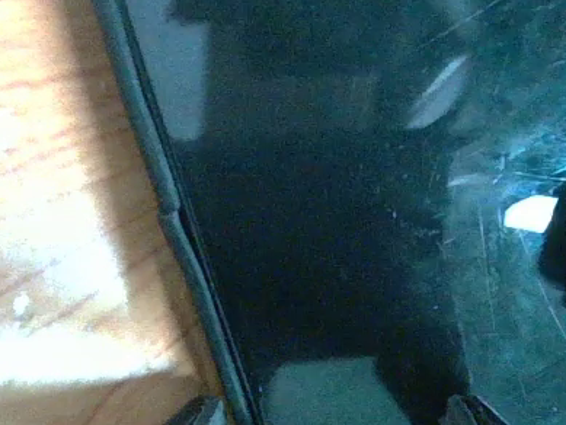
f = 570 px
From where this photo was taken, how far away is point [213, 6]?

3.0 inches

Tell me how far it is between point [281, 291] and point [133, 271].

0.9 inches

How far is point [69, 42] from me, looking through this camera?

3.0 inches

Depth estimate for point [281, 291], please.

3.5 inches

